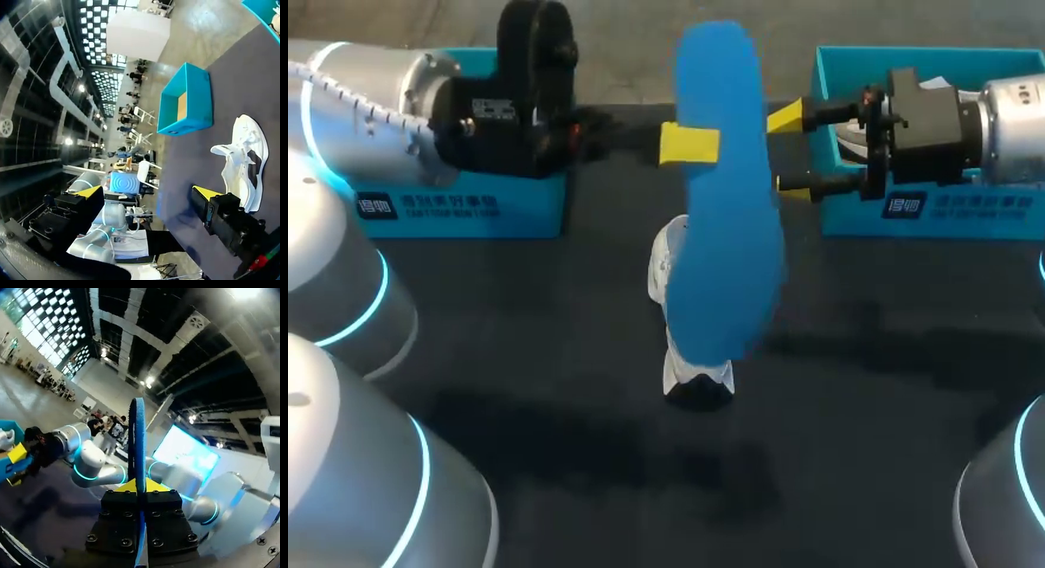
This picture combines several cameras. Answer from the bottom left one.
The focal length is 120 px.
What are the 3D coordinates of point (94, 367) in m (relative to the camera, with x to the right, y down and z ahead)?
(-3.170, -4.165, 7.377)

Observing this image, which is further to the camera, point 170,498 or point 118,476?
point 118,476

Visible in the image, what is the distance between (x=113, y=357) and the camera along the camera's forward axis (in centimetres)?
689.1

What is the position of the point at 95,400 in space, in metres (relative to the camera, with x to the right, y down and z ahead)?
(-2.672, -1.628, 6.941)

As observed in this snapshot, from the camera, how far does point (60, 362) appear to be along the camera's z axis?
19.147 ft

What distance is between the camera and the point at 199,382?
14.712ft

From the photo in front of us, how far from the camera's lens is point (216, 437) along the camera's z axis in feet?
20.475

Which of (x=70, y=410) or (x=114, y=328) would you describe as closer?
(x=114, y=328)

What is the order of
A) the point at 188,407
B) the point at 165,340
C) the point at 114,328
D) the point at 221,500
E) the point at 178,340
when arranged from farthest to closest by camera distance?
the point at 188,407 → the point at 114,328 → the point at 165,340 → the point at 178,340 → the point at 221,500

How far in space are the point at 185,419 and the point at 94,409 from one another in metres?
5.605

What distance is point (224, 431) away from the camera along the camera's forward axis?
217.59 inches

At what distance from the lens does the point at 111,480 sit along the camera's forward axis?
483mm

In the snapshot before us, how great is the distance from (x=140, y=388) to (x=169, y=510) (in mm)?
8163

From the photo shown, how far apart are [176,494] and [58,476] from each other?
0.884m

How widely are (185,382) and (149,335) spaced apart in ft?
8.608

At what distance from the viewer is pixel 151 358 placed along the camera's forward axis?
203.72 inches

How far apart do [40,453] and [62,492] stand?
539mm

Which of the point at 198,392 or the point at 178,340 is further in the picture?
the point at 198,392

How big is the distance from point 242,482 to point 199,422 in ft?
23.287

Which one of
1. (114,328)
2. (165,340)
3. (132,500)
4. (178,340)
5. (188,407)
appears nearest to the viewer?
(132,500)

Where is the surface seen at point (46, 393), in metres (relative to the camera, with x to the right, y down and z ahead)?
(-5.487, -2.060, 5.487)

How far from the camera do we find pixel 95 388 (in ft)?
24.035

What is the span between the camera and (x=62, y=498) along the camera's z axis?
52.4cm
